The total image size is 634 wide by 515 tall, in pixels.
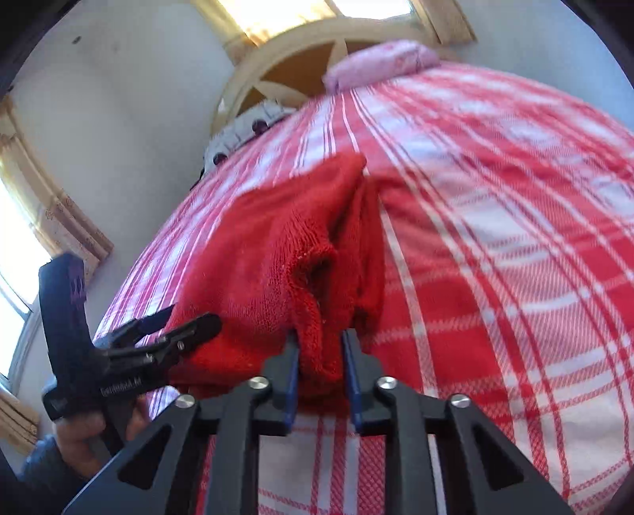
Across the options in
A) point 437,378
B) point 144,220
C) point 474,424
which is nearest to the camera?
point 474,424

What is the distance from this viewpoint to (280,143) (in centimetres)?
66.2

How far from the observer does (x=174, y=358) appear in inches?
4.80

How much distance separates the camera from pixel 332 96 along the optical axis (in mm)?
933

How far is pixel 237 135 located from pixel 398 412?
1.35 m

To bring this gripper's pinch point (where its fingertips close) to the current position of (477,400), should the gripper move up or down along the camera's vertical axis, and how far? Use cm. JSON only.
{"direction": "down", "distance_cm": 2.2}

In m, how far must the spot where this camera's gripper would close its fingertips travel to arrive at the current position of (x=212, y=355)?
0.07

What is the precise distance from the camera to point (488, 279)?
11.9cm

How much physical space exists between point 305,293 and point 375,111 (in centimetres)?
54.0

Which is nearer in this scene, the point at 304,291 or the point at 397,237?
the point at 304,291

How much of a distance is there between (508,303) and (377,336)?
7.9 centimetres

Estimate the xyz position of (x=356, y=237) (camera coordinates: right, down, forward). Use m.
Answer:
(0.023, -0.022, 0.151)

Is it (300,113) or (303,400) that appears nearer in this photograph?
(303,400)

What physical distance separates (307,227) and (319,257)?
22 mm

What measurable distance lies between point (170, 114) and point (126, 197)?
749mm

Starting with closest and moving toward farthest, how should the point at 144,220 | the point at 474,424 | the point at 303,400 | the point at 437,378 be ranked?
the point at 474,424, the point at 437,378, the point at 303,400, the point at 144,220

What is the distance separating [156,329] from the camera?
0.636 feet

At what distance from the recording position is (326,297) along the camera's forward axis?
0.408 ft

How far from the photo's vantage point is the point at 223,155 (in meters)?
1.11

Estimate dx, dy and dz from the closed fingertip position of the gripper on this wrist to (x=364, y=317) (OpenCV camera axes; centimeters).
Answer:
(2.5, -1.0, 1.0)

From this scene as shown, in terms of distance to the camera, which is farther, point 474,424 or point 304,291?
point 304,291

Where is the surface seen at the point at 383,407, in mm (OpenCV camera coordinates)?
(21, 44, 69)

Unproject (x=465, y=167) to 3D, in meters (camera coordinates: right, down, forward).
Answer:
(0.150, -0.107, 0.200)

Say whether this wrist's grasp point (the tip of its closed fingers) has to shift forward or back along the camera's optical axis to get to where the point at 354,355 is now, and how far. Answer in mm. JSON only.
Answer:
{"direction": "back", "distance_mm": 35}

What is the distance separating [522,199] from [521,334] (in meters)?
0.13

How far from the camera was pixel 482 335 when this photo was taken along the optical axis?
101 mm

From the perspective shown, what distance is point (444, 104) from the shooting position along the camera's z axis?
34.5cm
